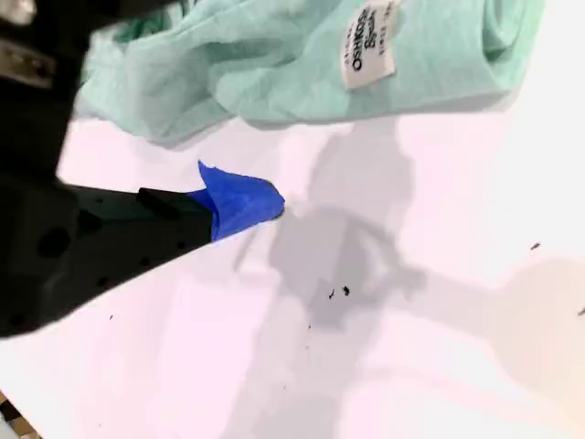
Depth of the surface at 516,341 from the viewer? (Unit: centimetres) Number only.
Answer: 10.3
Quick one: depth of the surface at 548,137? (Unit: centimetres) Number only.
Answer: 9.8
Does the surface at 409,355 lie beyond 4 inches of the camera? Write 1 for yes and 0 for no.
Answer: 1
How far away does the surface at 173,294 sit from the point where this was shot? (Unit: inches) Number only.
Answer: 8.5
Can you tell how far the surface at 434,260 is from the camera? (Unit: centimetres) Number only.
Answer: 11.9
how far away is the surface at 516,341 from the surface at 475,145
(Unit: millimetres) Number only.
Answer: 59
